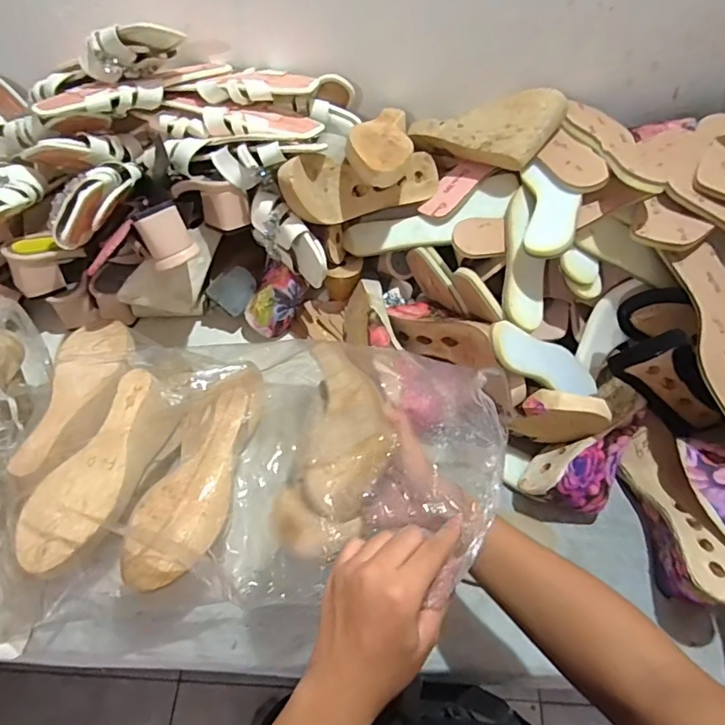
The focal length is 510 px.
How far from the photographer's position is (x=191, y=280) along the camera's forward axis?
664 mm

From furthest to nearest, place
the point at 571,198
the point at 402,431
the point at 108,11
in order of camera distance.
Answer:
the point at 108,11
the point at 571,198
the point at 402,431

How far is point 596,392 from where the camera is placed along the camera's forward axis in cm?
67.1

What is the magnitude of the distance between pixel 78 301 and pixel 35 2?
0.378 meters

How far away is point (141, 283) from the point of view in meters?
0.631

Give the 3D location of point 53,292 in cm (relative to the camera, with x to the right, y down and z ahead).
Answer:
(-39.7, -9.0, 65.6)

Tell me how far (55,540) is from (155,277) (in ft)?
1.046

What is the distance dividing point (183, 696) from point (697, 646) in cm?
99.6

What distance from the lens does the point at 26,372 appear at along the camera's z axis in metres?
0.608

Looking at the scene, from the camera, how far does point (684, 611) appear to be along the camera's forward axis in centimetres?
56.8

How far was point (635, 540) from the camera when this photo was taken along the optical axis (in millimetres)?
608

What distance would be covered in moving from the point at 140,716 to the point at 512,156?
1.326 m

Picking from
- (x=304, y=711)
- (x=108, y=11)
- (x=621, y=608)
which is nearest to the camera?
(x=304, y=711)

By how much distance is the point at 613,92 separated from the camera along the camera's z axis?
728 mm

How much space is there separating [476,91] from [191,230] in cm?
45.1

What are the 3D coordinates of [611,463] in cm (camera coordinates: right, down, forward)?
(29.4, 12.0, 60.3)

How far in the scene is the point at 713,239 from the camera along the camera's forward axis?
573 mm

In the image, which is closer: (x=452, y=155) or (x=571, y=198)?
(x=571, y=198)

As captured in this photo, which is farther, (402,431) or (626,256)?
(626,256)

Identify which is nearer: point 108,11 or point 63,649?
point 63,649

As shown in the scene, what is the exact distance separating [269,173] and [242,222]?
0.068 meters

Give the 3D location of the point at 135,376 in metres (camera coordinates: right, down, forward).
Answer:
(-0.243, 0.015, 0.547)

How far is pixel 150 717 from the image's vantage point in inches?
44.09
